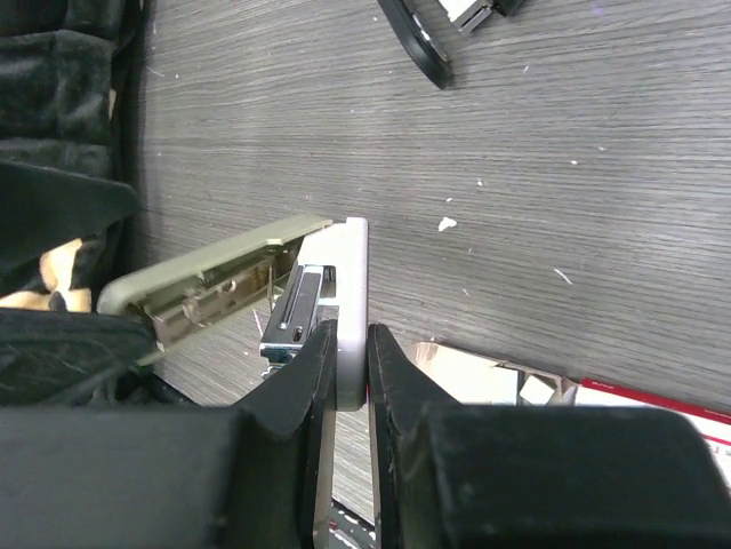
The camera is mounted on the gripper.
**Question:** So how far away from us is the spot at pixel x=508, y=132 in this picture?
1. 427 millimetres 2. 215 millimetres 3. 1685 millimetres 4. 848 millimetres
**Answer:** 2.

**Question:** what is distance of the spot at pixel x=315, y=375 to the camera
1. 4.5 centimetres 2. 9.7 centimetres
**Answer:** 2.

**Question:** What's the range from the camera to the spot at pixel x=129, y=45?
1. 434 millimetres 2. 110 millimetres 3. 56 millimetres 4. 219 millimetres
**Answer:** 1.

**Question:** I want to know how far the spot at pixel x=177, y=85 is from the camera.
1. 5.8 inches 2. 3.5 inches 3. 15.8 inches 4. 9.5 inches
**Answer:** 3.

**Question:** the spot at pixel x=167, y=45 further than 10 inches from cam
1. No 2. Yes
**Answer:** 2.

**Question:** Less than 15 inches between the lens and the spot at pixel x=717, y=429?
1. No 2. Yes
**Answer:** 2.

